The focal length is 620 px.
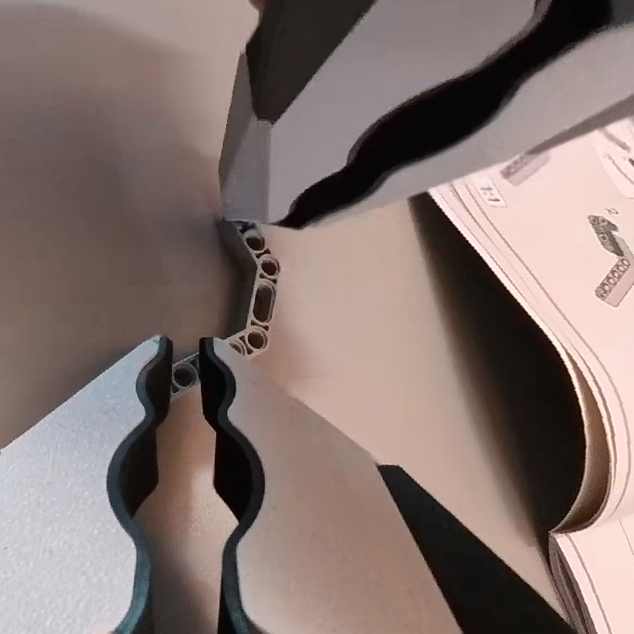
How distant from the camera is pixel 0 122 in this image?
0.15 m

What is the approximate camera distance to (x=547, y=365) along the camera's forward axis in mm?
233

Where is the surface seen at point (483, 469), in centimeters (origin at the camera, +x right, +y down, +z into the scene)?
(4.8, 4.7, 19.8)

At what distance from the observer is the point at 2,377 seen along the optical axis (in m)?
0.13

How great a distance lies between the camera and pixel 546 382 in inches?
9.00

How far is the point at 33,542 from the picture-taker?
2.82 inches

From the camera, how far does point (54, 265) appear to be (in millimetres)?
148

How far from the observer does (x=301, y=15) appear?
0.287ft

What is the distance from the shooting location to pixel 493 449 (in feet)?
0.67

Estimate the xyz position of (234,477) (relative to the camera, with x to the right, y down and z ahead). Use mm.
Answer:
(-14, 27, 100)

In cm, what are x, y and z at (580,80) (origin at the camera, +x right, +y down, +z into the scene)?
(4.0, -3.7, 11.9)

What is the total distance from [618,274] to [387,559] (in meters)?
0.18

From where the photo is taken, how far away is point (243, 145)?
0.401ft
